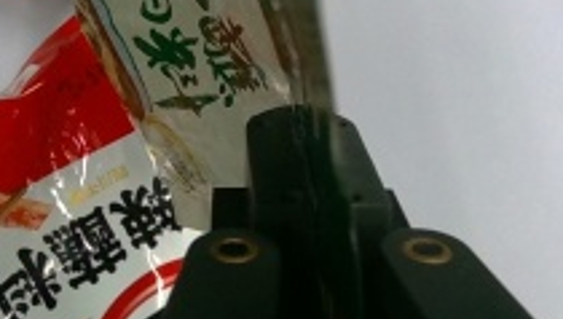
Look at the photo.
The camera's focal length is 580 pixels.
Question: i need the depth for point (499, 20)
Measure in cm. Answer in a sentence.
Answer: It's 32.4 cm away.

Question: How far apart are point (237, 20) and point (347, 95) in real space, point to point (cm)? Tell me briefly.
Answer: 19.2 cm

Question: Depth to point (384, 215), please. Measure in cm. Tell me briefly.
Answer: Estimated at 8.2 cm.

